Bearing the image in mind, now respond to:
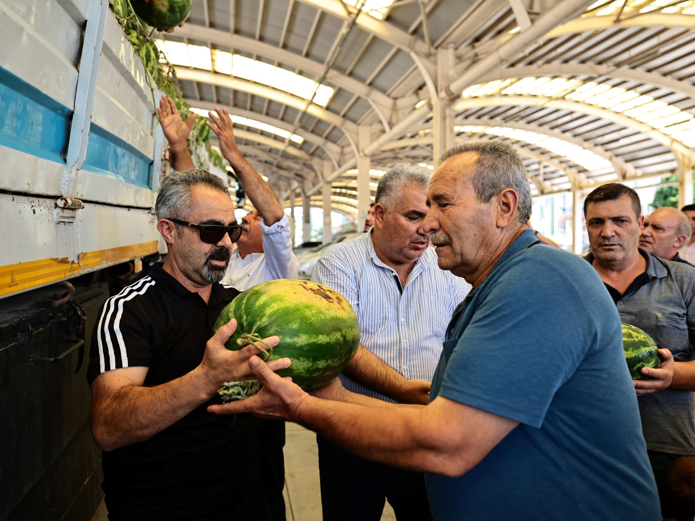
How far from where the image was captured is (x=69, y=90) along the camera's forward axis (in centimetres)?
194

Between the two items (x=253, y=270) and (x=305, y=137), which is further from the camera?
(x=305, y=137)

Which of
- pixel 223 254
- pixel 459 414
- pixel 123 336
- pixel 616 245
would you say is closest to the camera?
pixel 459 414

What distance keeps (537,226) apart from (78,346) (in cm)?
3543

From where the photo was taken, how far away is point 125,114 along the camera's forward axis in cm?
281

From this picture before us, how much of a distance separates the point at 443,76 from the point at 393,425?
42.7ft

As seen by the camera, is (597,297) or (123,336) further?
(123,336)

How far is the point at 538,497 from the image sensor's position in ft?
4.56

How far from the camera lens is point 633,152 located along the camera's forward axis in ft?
78.6

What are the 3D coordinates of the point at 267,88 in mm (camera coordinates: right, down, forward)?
(-2919, -6290, 18732)

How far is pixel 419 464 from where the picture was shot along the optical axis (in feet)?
4.34

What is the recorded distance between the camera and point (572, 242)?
30.4 meters

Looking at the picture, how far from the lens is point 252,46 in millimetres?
15015

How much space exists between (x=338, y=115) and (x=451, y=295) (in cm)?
1839

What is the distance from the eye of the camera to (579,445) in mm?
1395

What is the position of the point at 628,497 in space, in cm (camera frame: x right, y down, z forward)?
(80, 67, 143)

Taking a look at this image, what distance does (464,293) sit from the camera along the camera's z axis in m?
2.87

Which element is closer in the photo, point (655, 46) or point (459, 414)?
point (459, 414)

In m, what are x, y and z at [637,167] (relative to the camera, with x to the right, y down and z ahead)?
(14.55, -4.69, 25.20)

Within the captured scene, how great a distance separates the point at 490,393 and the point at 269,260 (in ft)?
8.40

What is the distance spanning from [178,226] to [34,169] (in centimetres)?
58

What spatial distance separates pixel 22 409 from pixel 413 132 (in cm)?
2040

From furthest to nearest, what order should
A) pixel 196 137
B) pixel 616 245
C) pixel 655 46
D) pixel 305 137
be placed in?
pixel 305 137 → pixel 655 46 → pixel 196 137 → pixel 616 245
